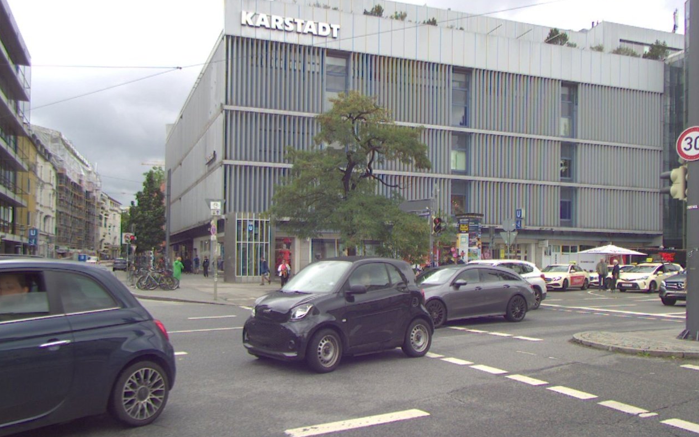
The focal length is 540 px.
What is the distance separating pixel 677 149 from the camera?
10.6 meters

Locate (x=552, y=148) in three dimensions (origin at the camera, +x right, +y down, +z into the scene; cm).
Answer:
(1855, -614, 5099)

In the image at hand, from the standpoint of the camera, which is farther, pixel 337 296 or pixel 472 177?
pixel 472 177

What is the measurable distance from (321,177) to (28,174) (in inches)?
2035

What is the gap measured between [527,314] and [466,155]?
3598 cm

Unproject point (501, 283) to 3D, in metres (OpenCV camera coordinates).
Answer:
(3.82, 1.58, 13.81)

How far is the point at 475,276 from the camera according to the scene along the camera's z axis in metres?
14.0

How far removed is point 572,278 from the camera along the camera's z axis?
3085cm

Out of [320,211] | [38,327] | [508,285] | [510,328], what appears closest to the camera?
[38,327]

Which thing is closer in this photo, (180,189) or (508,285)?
(508,285)

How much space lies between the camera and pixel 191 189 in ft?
175

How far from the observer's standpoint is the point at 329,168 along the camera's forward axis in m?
25.1

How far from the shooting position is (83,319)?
4447mm

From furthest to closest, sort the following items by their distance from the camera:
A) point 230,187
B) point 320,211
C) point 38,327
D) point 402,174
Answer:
point 402,174, point 230,187, point 320,211, point 38,327

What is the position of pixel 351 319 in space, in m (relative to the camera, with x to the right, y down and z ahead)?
(0.02, 1.36, 7.54)

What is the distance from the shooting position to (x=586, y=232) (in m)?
52.8

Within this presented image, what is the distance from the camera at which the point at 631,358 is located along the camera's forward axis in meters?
7.99

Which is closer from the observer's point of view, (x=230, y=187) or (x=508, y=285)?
(x=508, y=285)

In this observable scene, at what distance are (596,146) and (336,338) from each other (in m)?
51.8

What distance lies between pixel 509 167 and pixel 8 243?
50.0 meters

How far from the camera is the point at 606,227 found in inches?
2069

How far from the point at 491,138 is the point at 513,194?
202 inches

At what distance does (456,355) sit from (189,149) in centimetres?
5085
